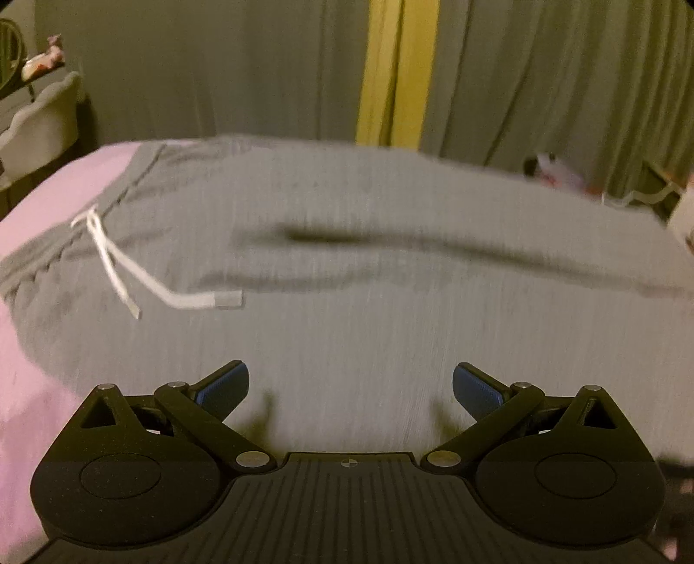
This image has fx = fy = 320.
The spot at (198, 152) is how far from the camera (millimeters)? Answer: Roughly 394 mm.
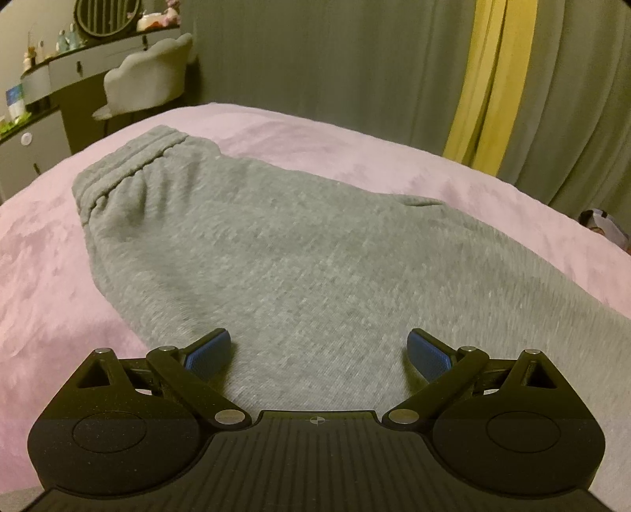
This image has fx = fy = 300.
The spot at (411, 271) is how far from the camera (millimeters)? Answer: Roughly 219 mm.
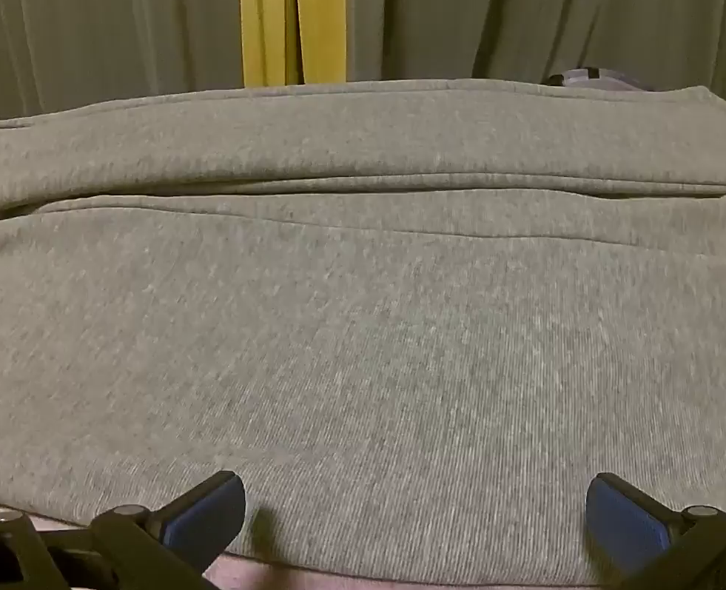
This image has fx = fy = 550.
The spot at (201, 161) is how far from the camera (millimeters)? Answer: Roughly 304 mm.
